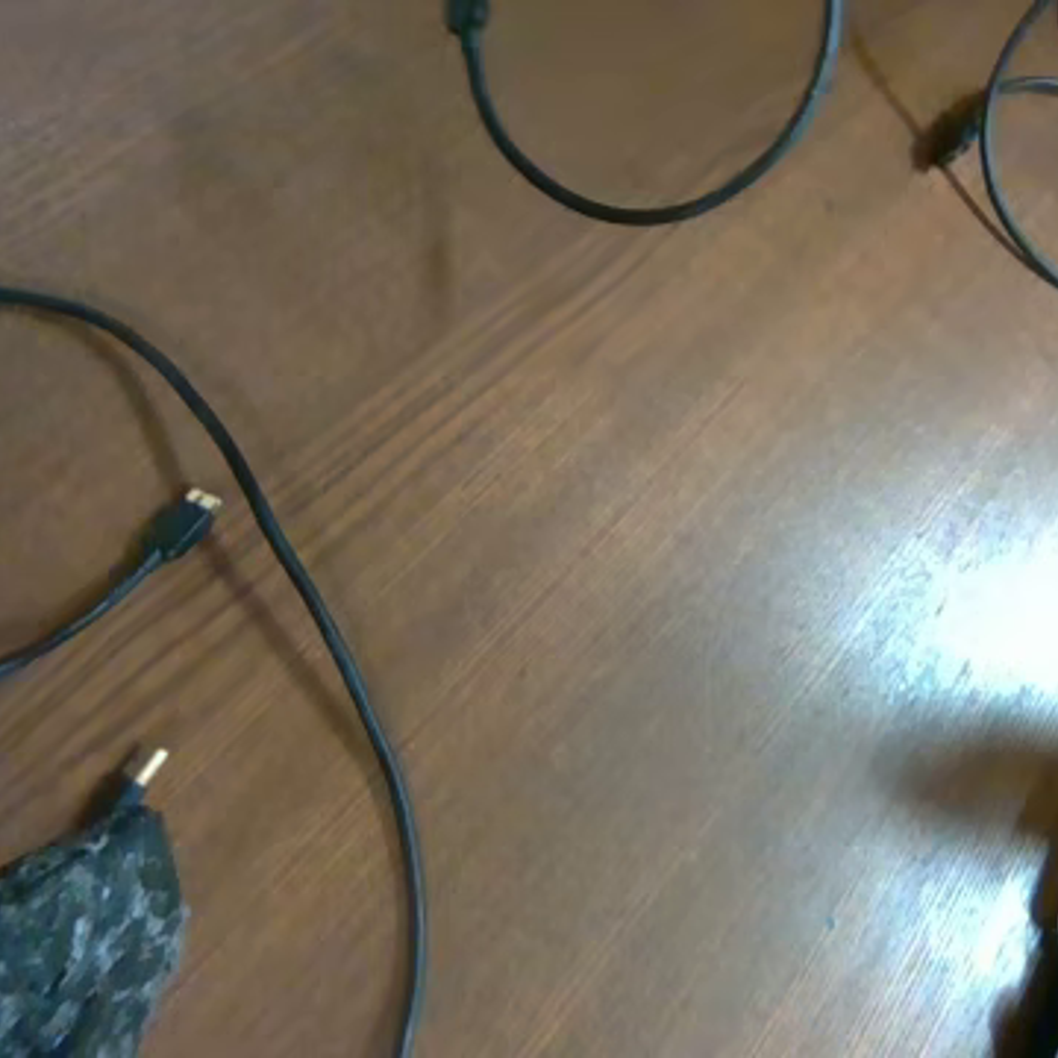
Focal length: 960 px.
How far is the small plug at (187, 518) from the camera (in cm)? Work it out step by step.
Physical span ~ 2.7 cm
Edges: (155, 551), (211, 495)
Span in pixels = sqrt((211 - 155)**2 + (551 - 495)**2) = 79 px
Depth = focal length * physical span / span in pixels = 960 * 2.7 / 79 = 32.8 cm
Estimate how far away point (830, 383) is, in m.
0.445
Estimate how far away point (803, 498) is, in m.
0.420
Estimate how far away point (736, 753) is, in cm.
37.2
